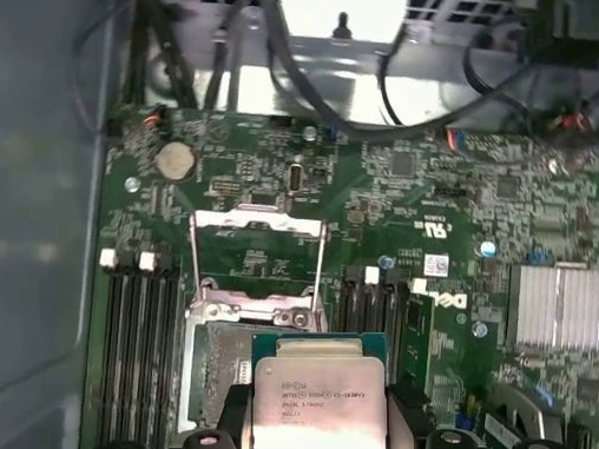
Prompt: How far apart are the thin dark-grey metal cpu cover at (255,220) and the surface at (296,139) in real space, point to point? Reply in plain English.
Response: About 50 mm, straight-line.

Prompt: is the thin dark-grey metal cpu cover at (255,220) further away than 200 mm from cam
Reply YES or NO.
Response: YES

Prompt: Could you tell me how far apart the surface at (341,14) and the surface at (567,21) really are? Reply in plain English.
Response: Straight line: 90 mm.

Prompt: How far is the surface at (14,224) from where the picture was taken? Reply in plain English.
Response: 181 mm, roughly.

